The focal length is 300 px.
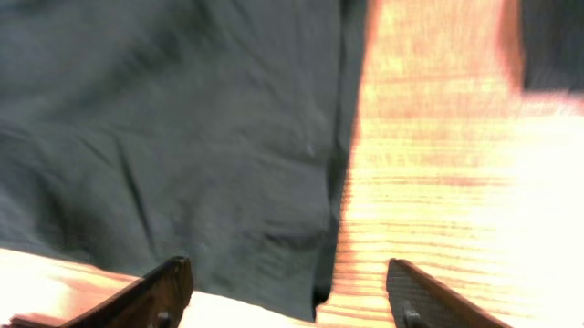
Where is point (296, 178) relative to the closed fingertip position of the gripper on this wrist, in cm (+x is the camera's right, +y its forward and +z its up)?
(0.5, 11.4, 2.4)

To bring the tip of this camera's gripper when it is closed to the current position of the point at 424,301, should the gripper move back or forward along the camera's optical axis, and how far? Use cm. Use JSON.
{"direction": "back", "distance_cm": 2.5}

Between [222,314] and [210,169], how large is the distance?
0.518 feet

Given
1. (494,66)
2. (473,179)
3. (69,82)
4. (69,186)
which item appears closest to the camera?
(494,66)

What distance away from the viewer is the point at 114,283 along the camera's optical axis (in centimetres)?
33.5

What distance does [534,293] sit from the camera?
0.598 feet

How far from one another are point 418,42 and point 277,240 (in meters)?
0.17

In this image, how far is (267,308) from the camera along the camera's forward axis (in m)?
0.26

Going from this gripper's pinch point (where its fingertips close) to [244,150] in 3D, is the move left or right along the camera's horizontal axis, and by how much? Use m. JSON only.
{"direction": "left", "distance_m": 0.032}

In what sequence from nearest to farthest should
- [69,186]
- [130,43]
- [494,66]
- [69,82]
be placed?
1. [494,66]
2. [130,43]
3. [69,82]
4. [69,186]

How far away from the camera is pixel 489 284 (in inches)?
7.46

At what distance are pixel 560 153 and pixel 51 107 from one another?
374mm

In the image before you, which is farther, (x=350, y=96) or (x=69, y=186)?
(x=69, y=186)

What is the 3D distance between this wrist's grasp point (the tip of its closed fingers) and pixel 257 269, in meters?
0.17

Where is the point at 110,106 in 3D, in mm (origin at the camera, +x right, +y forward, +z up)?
(-146, 240, 46)

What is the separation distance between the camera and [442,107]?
0.16 metres

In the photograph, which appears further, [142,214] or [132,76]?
[142,214]

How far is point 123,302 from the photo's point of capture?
62mm

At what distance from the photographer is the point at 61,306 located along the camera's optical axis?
400mm

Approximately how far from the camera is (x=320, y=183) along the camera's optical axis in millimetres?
204

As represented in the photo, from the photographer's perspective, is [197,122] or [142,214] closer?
[197,122]

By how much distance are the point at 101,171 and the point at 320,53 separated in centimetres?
22.8

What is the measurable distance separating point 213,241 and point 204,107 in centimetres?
11.8

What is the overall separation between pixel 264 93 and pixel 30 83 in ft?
0.74

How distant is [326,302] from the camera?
240 mm

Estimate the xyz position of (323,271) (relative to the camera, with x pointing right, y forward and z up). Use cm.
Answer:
(2.6, 22.9, -8.4)

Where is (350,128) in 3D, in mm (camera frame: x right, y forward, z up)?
(38, 183, 21)
